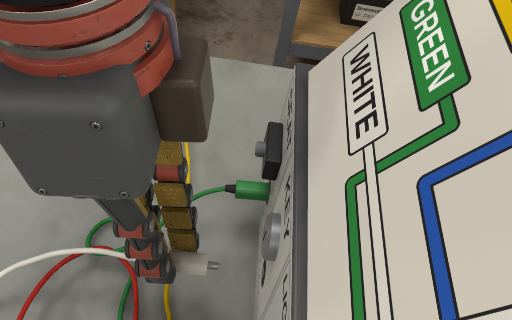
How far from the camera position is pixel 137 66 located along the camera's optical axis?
0.559 feet

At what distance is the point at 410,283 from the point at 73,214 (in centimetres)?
32.5

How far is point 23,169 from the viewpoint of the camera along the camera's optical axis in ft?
0.588

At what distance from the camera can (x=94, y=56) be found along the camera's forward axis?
0.519ft

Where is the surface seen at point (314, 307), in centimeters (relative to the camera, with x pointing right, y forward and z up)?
(2.7, 21.8, -6.9)

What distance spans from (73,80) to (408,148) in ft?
0.478

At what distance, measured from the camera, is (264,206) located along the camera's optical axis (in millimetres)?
414

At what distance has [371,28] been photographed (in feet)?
0.939

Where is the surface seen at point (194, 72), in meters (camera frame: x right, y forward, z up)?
(-0.024, 0.185, 0.035)

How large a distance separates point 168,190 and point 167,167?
1.5 centimetres

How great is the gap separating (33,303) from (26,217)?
0.081 m

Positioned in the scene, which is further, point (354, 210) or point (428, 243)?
point (354, 210)

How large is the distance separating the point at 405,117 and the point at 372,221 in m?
0.054

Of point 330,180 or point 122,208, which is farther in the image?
point 330,180

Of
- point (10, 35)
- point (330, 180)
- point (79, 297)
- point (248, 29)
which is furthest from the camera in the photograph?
point (248, 29)

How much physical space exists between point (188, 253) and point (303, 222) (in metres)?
0.110

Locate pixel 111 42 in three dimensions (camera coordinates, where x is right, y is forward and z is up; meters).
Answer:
(-0.049, 0.158, 0.040)

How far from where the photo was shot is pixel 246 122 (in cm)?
51.5

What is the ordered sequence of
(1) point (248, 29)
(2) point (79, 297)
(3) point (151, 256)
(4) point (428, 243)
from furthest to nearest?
(1) point (248, 29)
(2) point (79, 297)
(3) point (151, 256)
(4) point (428, 243)

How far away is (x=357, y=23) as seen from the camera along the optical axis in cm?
179.6

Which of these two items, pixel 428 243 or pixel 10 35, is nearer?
pixel 10 35

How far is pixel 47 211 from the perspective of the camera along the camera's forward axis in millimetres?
415

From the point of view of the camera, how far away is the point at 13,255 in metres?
0.386
